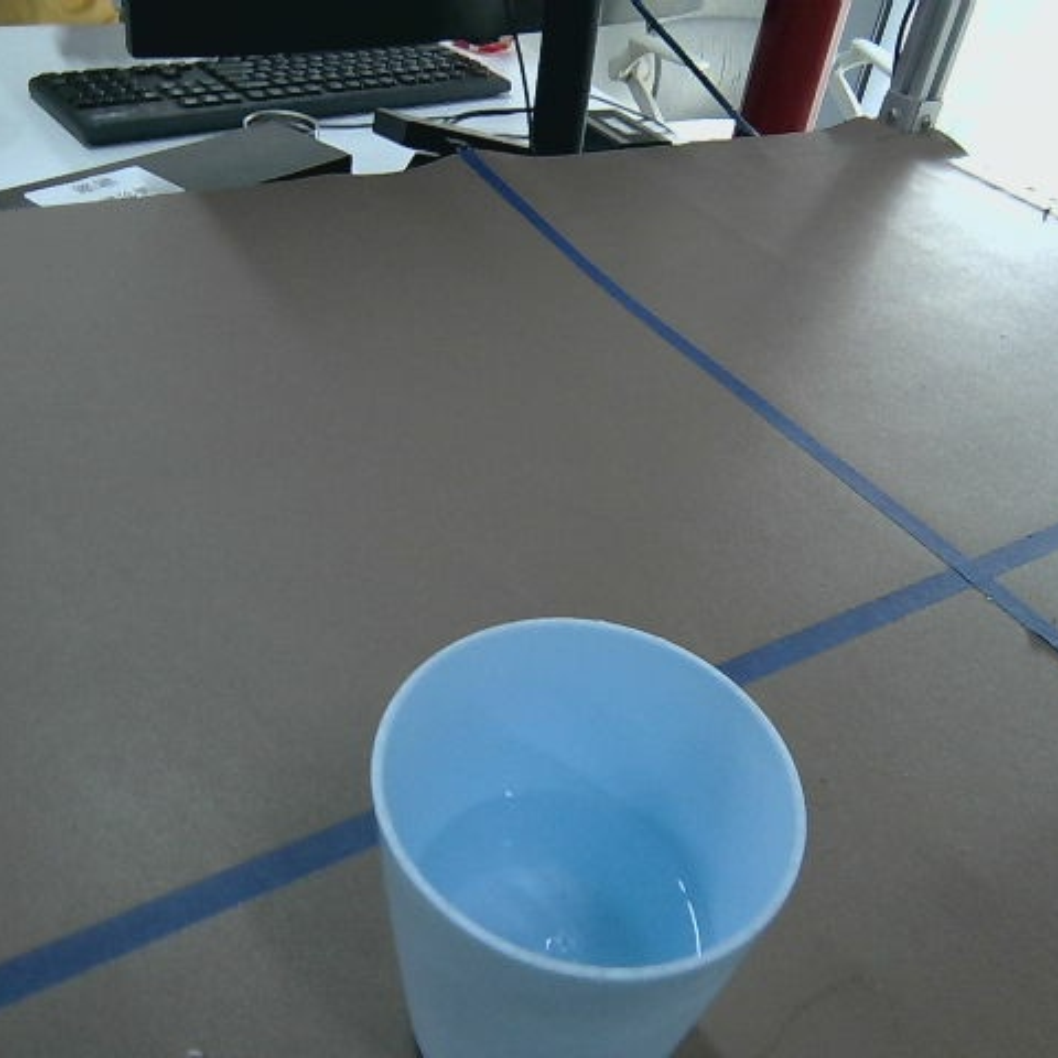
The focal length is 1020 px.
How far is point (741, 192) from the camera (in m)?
0.66
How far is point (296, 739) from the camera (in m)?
0.28
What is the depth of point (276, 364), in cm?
43.4
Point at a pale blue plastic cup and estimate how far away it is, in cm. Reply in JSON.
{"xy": [591, 799], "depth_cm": 23.0}
